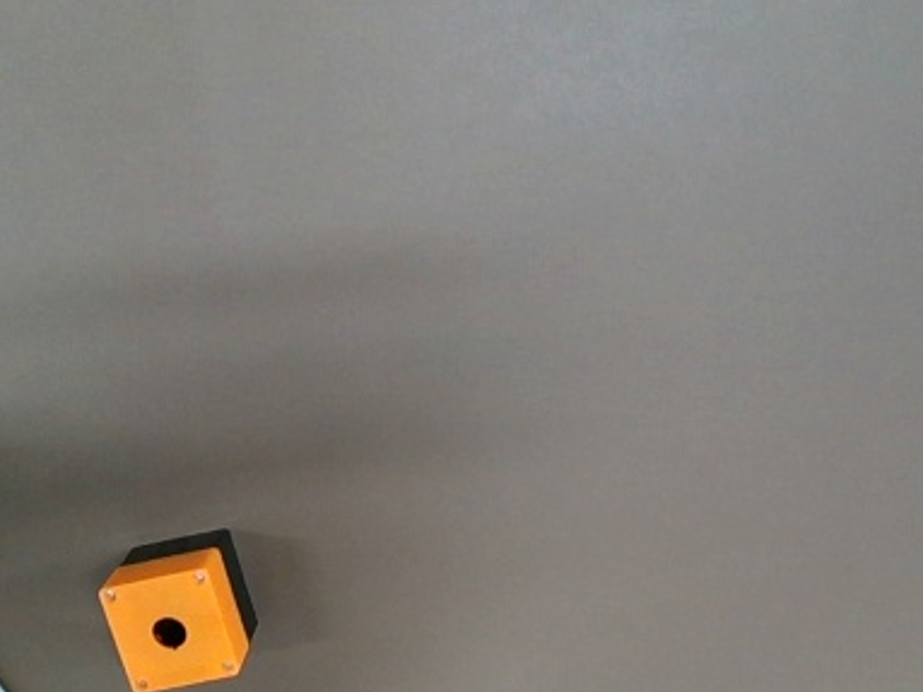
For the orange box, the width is 8.8 centimeters.
